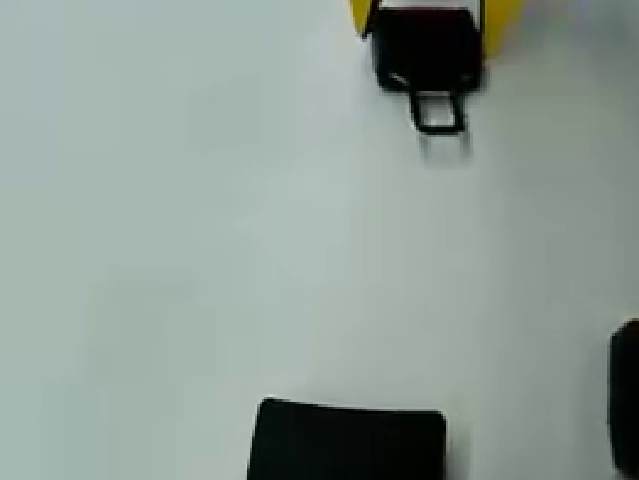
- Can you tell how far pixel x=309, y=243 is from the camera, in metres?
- 0.191 metres.
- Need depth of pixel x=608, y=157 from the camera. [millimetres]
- 198 millimetres.
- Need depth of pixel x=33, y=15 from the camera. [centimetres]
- 38.2 centimetres.
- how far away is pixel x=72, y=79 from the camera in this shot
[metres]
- 0.293 metres.
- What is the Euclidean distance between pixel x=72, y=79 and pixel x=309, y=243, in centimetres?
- 21.2 centimetres.
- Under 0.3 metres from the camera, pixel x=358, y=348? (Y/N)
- Y.
